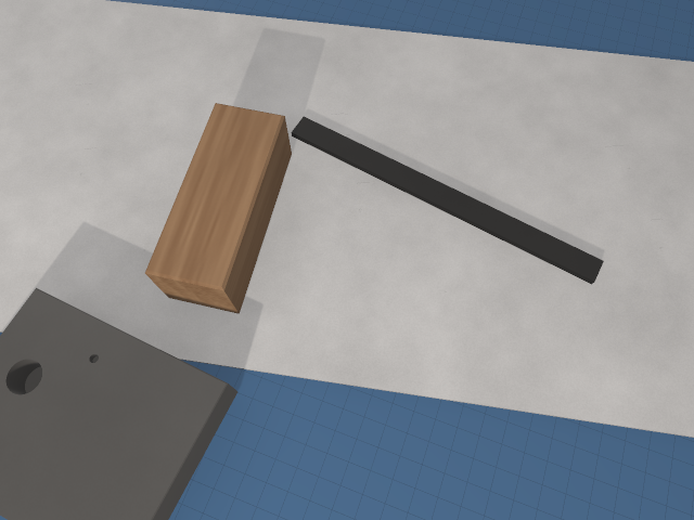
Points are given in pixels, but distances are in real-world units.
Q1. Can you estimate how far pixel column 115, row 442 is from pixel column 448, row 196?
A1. 20.6 cm

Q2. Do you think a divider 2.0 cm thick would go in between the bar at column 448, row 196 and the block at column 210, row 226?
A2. No

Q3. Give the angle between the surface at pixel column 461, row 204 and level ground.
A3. 0°

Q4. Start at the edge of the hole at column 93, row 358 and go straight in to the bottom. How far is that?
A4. 0.4 cm

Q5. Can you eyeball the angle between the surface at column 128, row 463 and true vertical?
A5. 90°

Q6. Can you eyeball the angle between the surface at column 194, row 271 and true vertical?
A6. 90°

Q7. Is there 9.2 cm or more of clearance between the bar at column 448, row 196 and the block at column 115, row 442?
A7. Yes

